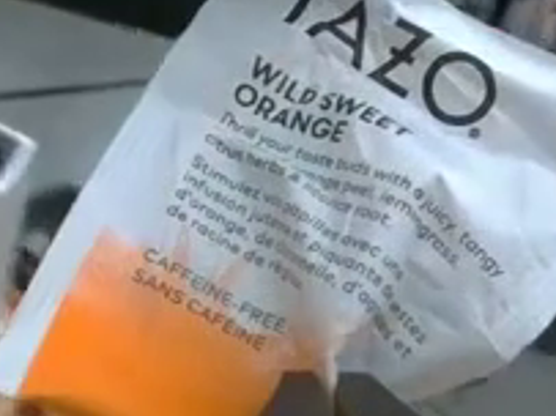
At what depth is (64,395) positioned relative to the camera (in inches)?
4.40

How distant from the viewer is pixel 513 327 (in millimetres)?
116

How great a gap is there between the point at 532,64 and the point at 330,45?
0.089 ft

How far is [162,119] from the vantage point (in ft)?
0.389

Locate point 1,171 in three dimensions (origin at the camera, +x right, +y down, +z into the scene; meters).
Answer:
(-0.150, -0.020, 0.475)

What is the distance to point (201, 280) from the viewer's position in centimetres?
11.4

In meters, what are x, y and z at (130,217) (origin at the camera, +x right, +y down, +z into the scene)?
(-0.020, 0.001, 0.116)

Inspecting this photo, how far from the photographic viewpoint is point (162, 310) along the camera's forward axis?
114mm

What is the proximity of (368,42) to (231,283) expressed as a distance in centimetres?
3.6

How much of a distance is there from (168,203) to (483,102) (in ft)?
0.142

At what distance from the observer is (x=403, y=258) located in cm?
11.4

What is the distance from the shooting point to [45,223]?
2.136 feet

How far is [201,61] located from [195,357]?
3.9cm

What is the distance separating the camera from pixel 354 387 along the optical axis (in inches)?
3.92

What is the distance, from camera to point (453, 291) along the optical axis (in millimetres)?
115

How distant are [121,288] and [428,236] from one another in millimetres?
40

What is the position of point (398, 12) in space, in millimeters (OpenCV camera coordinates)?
(16, -26, 120)

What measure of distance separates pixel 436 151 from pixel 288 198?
0.066ft
